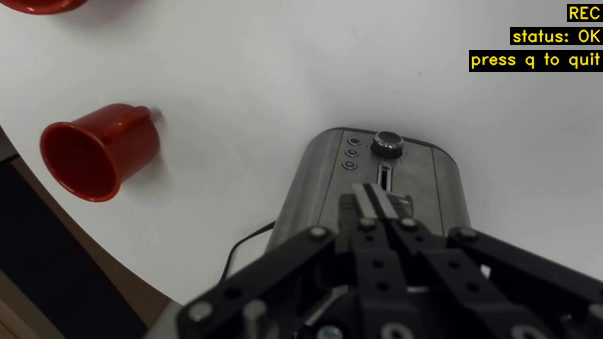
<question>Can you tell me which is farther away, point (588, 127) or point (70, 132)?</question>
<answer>Point (70, 132) is farther.</answer>
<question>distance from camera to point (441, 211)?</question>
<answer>I'd estimate 24.7 cm.</answer>
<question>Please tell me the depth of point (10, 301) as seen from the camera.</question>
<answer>That's 74.6 cm.</answer>
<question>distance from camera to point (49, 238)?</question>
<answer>84.4 cm from the camera.</answer>
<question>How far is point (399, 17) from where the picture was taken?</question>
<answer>Depth: 29.0 cm.</answer>
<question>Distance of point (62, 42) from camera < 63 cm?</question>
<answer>Yes.</answer>
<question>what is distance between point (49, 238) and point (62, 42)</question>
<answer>~65.4 cm</answer>
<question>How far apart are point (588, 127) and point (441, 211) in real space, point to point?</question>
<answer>Close to 16.6 cm.</answer>
